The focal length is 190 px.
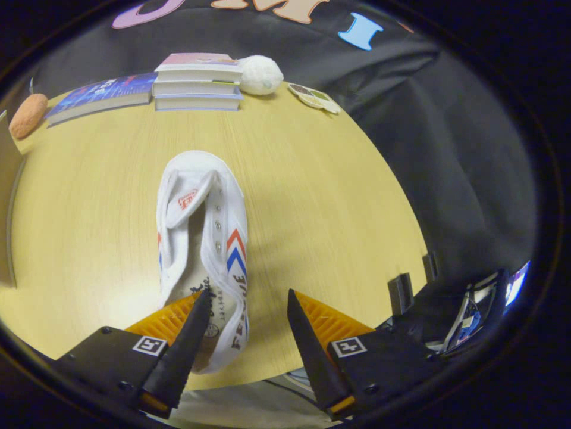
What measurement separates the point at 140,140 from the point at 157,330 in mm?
305

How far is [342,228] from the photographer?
29.0 cm

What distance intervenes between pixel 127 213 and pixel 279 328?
0.24 m

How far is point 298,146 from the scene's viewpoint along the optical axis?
13.69 inches

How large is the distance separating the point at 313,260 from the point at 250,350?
0.15 meters

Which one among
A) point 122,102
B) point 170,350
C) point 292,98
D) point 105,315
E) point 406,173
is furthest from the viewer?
point 406,173

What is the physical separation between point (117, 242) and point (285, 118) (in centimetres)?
41.0

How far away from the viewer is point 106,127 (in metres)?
0.20

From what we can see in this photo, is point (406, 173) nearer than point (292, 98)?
No

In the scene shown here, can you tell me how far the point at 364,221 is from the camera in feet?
1.04

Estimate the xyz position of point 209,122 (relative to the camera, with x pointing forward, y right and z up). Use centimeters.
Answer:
(29.5, -12.8, 19.2)

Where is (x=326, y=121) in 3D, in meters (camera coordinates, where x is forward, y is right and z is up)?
(0.454, 0.117, 0.277)

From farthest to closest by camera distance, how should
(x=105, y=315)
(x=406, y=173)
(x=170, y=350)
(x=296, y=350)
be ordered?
(x=406, y=173), (x=296, y=350), (x=105, y=315), (x=170, y=350)

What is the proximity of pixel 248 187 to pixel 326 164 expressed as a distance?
0.17m

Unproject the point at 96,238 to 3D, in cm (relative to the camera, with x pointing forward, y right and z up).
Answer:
(14.3, -21.4, -3.0)

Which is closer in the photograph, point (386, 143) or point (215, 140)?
point (215, 140)

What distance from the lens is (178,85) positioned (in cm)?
23.2

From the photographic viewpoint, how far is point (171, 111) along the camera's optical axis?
0.898 ft

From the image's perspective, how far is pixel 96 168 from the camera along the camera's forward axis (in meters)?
0.17

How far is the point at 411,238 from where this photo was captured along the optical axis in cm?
36.6

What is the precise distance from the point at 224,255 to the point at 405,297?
0.31 meters

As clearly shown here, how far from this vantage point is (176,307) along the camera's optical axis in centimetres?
10.3
